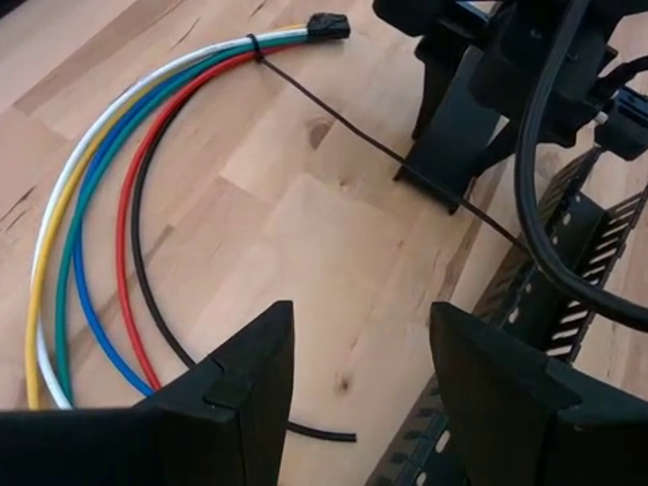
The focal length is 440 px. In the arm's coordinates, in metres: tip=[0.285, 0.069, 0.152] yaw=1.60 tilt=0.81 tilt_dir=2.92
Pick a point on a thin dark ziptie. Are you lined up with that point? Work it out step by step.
Thin dark ziptie: pixel (346, 123)
Spot straight below the gripper: (274, 393)
Error right in the picture ≈ 0.043 m
Error up in the picture ≈ 0.193 m
Picture right, in the arm's axes = (cos(yaw), sin(yaw)) = (cos(1.60), sin(1.60)) = (-0.029, 1.000)
Picture up, in the arm's axes = (-sin(yaw), cos(yaw)) = (-1.000, -0.029)
Move = error right · picture right + error up · picture up = 0.043 · (-0.029, 1.000) + 0.193 · (-1.000, -0.029) = (-0.194, 0.037) m
Target = tip + move = (0.285, 0.069) + (-0.194, 0.037) = (0.091, 0.106) m
Distance to move = √((-0.194)² + 0.037²) = 0.197 m
Lined up (within 0.02 m)? 0.197 ≥ 0.02, so no
